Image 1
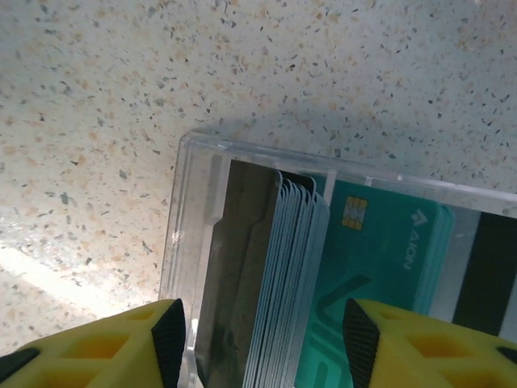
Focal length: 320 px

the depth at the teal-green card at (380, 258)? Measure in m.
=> 0.101
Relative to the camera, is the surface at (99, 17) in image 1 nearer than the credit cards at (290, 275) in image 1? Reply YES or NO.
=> NO
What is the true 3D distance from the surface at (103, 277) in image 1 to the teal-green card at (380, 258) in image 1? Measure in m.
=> 0.119
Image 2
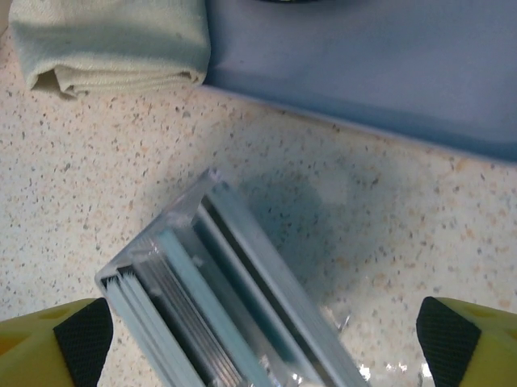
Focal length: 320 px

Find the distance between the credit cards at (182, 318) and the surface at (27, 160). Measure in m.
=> 0.185
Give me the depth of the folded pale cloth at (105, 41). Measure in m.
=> 0.160
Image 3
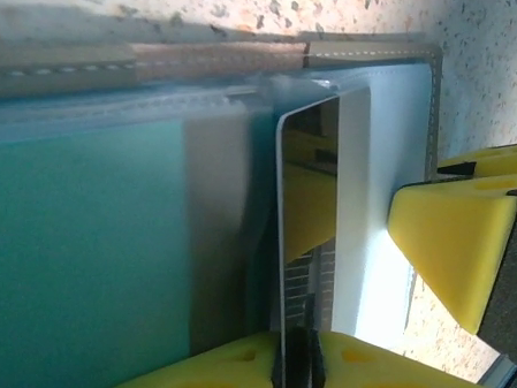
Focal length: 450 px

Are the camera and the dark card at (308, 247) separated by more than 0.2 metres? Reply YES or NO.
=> NO
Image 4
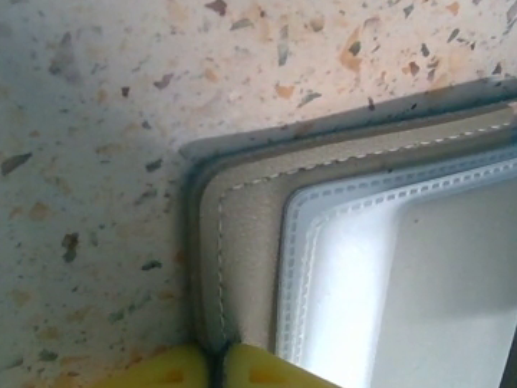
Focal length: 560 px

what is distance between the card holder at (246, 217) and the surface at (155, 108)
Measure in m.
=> 0.021
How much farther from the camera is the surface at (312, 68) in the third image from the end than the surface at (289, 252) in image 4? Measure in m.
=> 0.075
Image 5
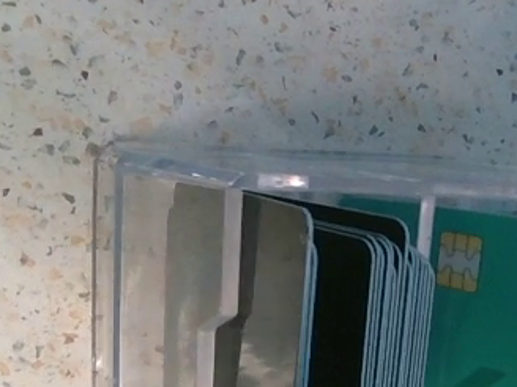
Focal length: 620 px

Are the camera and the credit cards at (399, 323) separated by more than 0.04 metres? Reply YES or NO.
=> YES
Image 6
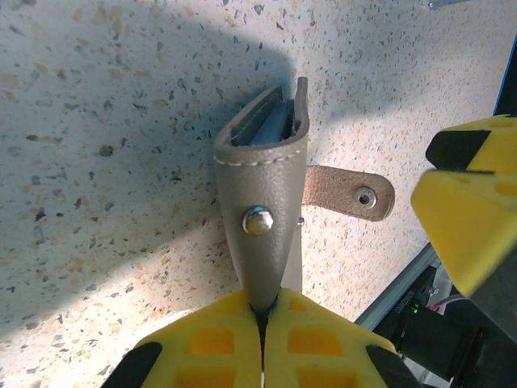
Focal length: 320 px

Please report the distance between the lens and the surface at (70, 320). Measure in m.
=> 0.093
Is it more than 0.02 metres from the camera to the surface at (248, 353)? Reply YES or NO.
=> YES
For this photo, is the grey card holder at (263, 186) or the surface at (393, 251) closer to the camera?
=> grey card holder at (263, 186)
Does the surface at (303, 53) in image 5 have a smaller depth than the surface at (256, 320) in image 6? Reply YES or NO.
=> NO
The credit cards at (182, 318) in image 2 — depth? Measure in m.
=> 0.141
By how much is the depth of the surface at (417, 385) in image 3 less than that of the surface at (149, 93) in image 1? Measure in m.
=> 0.067
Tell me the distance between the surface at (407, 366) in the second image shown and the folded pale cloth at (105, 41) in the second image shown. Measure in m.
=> 0.230
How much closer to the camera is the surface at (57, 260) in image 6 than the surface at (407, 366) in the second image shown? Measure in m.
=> 0.079
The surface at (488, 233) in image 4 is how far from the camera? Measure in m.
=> 0.105
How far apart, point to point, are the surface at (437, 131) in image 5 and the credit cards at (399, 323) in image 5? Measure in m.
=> 0.078
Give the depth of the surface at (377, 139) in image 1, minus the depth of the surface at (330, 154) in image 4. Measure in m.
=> 0.069
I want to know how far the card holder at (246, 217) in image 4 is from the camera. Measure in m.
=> 0.080
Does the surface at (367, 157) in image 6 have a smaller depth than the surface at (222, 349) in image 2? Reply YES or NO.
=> NO
